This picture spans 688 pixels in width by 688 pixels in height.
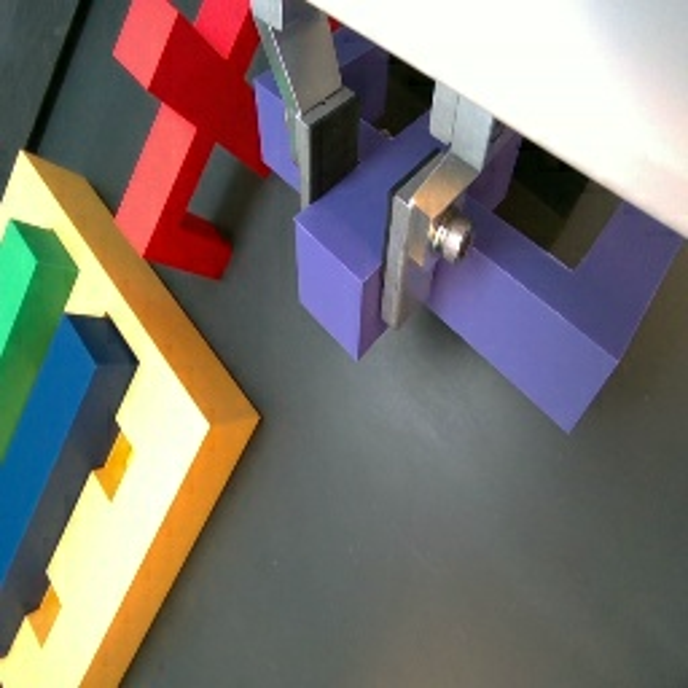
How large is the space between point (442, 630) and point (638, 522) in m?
0.107

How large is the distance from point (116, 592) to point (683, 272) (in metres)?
0.335

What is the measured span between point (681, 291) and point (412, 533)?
160mm

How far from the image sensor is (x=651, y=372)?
0.197 metres

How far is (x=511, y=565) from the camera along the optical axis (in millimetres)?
219

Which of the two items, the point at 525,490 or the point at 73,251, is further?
the point at 73,251

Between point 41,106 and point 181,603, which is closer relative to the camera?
point 181,603

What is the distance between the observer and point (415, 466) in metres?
0.241

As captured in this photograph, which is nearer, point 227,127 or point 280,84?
point 280,84

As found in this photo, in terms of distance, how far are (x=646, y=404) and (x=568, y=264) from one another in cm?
6.1

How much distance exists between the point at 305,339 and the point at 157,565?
0.476 feet

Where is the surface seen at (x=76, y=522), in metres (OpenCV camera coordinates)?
(-0.171, 0.087, 0.275)

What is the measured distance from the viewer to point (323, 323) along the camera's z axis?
0.161 m

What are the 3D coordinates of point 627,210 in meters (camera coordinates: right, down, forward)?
(0.108, -0.038, 0.154)

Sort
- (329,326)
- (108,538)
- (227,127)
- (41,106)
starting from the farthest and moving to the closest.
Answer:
(41,106) > (108,538) > (227,127) > (329,326)

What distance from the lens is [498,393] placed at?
22.4cm

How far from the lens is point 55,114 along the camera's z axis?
380mm

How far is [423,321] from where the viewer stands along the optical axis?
242 mm

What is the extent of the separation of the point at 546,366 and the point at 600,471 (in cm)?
9.9

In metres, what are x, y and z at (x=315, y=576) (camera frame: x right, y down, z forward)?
(-0.013, 0.108, 0.264)

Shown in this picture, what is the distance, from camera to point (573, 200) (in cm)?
20.1

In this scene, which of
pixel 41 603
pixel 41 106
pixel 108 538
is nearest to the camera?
pixel 108 538

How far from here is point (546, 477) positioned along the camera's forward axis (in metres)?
0.214
